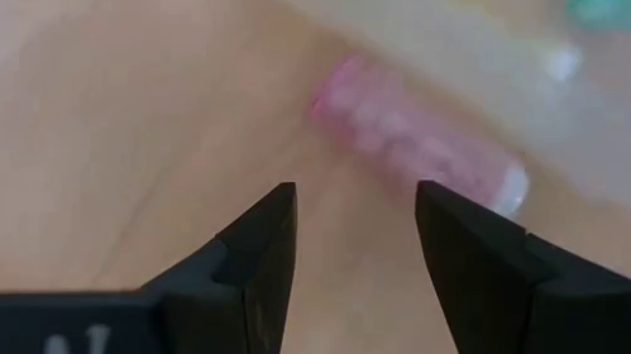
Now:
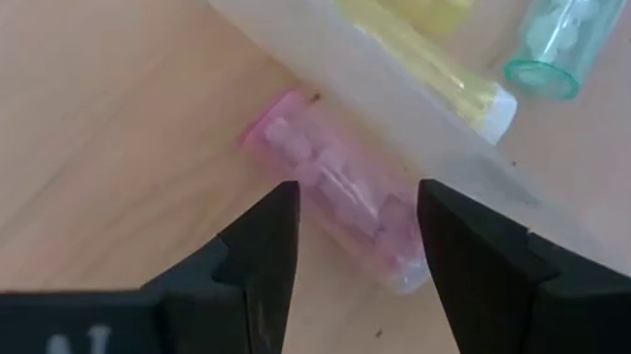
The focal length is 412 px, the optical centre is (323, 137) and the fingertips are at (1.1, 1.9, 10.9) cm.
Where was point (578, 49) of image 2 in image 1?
out of view
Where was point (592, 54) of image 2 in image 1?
out of view
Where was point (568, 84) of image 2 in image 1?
out of view
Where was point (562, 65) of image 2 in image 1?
out of view
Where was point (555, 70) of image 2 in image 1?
out of view
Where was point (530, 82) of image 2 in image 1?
[595, 16]
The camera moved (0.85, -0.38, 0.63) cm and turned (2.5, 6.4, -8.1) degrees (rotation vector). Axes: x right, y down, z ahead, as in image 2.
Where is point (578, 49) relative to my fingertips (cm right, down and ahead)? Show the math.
Same point in image 1: out of view, so can't triangulate
Depth ≈ 12.8 cm
Right of the camera = (x − centre x) × depth / focal length = (578 − 323) × 12.8 / 412 = 7.9 cm
Down from the camera = (y − centre y) × depth / focal length = (49 − 137) × 12.8 / 412 = -2.7 cm
Offset = (right, down, depth) − fingertips = (7.9, -2.7, 12.8) − (1.1, 1.9, 10.9) = (6.8, -4.6, 1.9) cm
Between the fingers? no
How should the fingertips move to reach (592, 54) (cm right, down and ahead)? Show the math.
Same point in image 1: out of view, so can't triangulate
Depth ≈ 13.0 cm
Right of the camera = (x − centre x) × depth / focal length = (592 − 323) × 13.0 / 412 = 8.5 cm
Down from the camera = (y − centre y) × depth / focal length = (54 − 137) × 13.0 / 412 = -2.6 cm
Offset = (right, down, depth) − fingertips = (8.5, -2.6, 13.0) − (1.1, 1.9, 10.9) = (7.4, -4.5, 2.1) cm
Between the fingers? no
